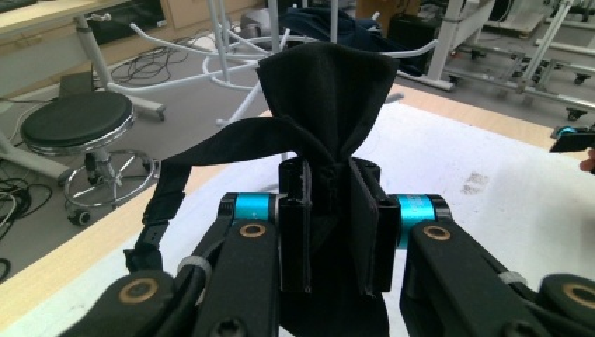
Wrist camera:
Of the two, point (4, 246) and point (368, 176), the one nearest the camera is point (368, 176).
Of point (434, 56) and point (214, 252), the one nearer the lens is point (214, 252).
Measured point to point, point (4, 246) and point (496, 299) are 156 cm apart.
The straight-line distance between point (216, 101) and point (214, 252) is 191 cm.
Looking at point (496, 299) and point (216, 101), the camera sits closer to point (496, 299).
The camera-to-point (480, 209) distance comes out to 38 cm.
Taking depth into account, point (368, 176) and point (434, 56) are 212 cm apart.
